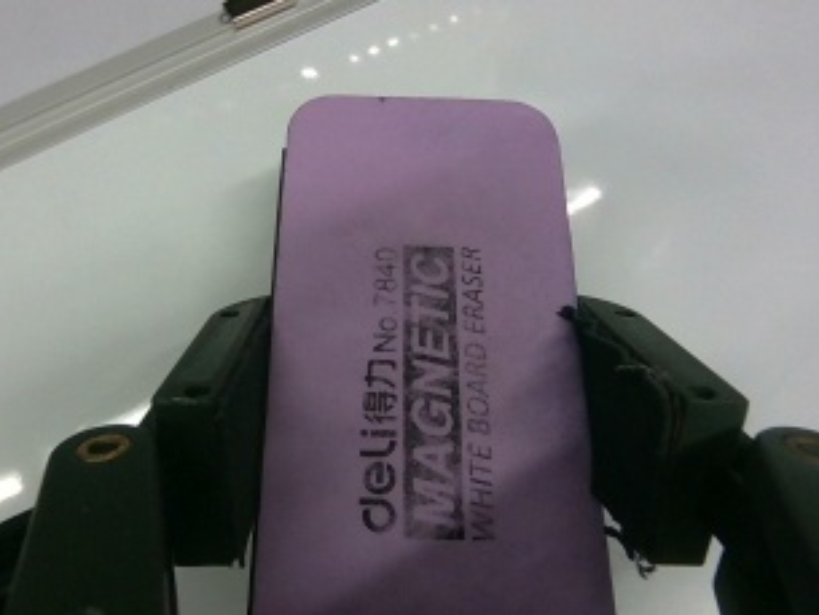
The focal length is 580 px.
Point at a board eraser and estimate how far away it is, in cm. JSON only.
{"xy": [430, 543], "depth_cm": 7.3}
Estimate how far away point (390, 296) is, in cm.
8.5
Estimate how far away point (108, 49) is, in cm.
16.6
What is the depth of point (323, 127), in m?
0.096
